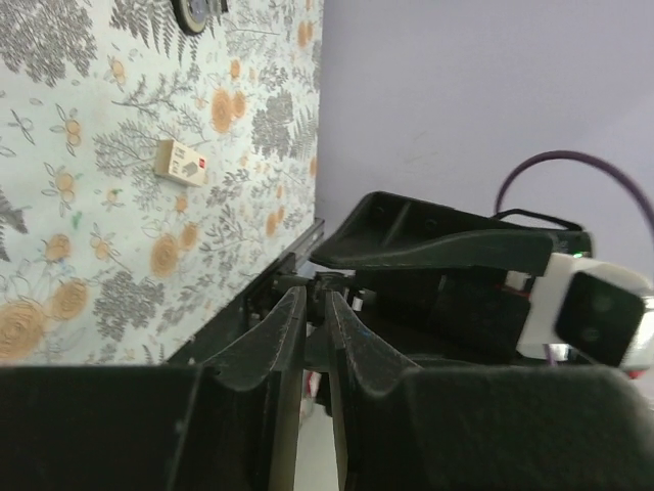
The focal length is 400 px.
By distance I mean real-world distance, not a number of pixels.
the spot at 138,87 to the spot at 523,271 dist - 30.3 centimetres
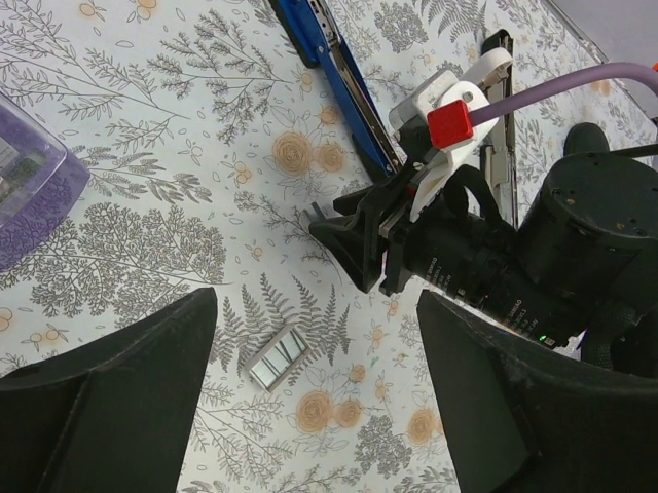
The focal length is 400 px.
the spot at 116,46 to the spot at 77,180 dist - 10.9 centimetres
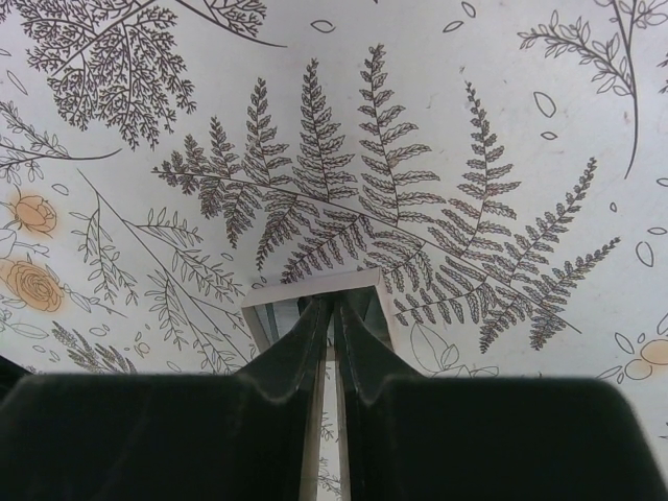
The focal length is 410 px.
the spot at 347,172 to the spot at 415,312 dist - 5.9 centimetres
